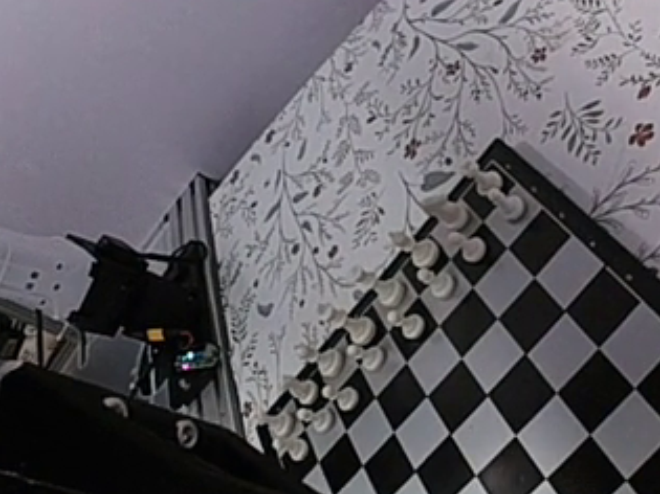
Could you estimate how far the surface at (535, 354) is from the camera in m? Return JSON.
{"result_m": 0.365}

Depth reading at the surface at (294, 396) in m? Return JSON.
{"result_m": 0.492}

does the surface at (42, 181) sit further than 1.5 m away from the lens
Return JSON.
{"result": false}

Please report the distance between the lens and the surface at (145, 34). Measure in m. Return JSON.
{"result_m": 0.753}

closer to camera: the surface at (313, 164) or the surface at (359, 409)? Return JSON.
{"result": "surface at (359, 409)"}

